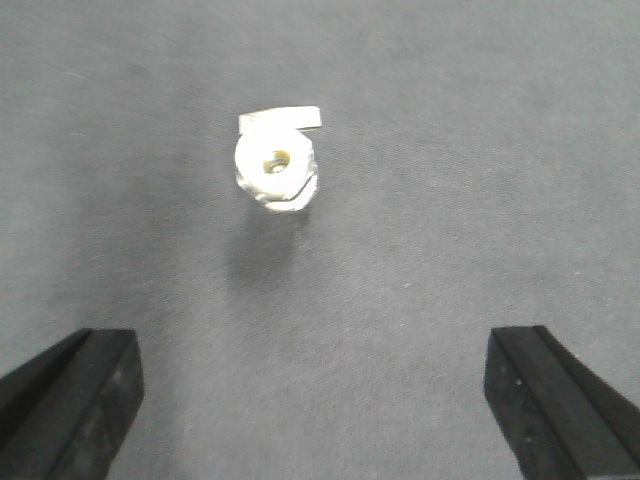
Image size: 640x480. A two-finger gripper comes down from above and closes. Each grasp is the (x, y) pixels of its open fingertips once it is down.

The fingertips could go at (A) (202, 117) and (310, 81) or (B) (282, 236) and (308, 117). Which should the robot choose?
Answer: B

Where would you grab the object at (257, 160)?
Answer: [[222, 188], [333, 156]]

